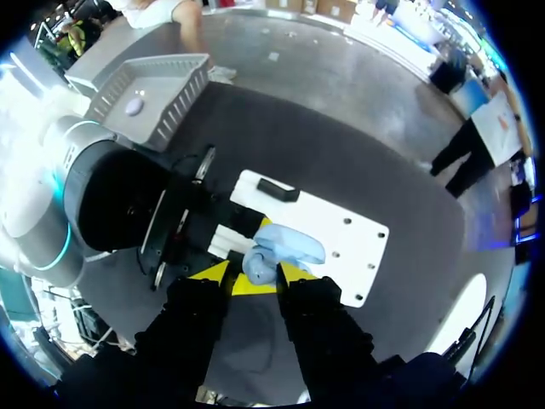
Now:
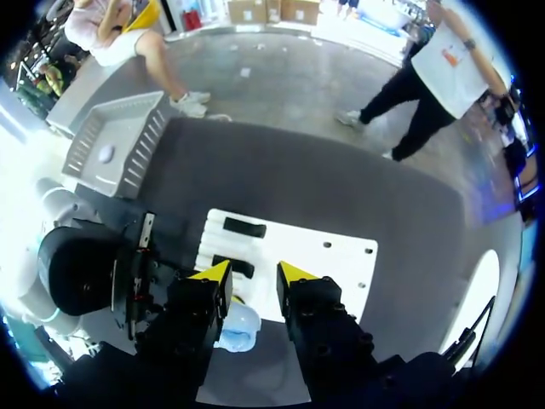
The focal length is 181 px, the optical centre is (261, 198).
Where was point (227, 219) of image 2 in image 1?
[262, 180]
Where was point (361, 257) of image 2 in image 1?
[374, 240]
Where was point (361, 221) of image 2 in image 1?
[377, 206]
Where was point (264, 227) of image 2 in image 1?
[296, 192]
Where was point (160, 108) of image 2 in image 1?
[203, 70]
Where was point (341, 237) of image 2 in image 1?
[359, 217]
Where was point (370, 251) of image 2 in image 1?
[382, 236]
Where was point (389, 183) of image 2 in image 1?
[404, 180]
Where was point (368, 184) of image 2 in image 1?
[386, 176]
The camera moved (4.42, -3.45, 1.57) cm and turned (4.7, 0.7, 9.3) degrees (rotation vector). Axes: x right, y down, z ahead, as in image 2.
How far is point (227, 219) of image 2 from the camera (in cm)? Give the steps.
Same point in image 1: (262, 180)
Lens distortion: small
With the camera's turn undone = (262, 180) rotated by (-4.7, -0.7, -9.3) degrees = (258, 195)
Shift in x = 258 - 227 = 31 px
Pixels from centre = 258 - 261 = -3 px
Depth = (focal length * move right - pixels from centre * move ahead) / shift = (181 * 4.42 - (-3) * 1.57) / 31 = (800.02 - (-4.71)) / 31 = 804.73 / 31 = 26.0 cm
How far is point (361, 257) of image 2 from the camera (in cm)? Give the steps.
Same point in image 1: (374, 240)
Lens distortion: too large to triangulate
Depth ≈ 25.4 cm
